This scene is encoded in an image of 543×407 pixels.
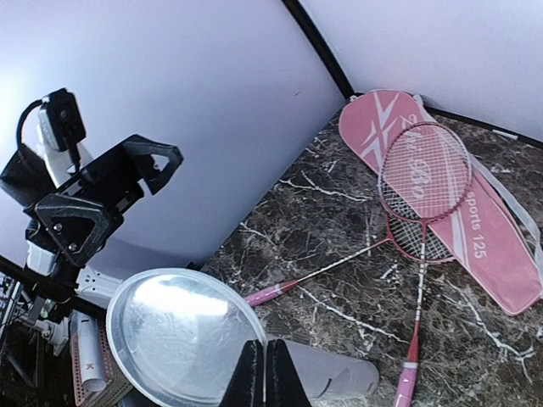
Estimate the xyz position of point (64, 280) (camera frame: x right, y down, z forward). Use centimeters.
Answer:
(-40.5, 15.5, 48.3)

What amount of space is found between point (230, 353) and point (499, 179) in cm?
57.4

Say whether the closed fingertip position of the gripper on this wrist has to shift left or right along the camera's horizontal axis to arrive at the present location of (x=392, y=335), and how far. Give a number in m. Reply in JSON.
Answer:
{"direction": "right", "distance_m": 0.214}

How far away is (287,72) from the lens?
2.467ft

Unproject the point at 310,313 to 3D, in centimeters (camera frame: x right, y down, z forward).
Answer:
(9.0, 21.3, 53.5)

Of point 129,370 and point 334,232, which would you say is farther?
point 334,232

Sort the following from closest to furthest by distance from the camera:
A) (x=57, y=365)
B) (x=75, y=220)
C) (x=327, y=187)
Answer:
1. (x=75, y=220)
2. (x=327, y=187)
3. (x=57, y=365)

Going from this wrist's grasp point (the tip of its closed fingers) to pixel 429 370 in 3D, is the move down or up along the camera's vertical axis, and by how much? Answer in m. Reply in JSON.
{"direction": "down", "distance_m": 0.205}

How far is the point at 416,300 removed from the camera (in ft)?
1.399

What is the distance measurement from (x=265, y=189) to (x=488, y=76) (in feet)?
2.163

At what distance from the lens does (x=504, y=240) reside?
35.9cm

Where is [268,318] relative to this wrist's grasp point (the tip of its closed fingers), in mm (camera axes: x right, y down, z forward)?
(10, 189, 488)

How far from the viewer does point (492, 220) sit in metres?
0.389

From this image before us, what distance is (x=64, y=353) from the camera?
1011 millimetres

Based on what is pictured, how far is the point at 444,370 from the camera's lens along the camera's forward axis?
0.334m

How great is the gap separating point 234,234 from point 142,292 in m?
0.697

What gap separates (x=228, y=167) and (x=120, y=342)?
2.271 feet

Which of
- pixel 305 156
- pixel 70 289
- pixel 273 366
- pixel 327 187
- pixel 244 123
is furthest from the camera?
pixel 305 156

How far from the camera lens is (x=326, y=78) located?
2.710 ft

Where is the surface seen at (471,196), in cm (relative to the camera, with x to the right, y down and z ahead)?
(37.6, -1.4, 43.4)

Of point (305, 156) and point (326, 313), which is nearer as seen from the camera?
point (326, 313)

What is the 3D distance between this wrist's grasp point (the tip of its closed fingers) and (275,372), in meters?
0.023

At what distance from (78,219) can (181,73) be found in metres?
0.514

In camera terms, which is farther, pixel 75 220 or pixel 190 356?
pixel 75 220

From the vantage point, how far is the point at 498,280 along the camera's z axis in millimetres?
337

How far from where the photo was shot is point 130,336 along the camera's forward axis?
102mm

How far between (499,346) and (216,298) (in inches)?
17.94
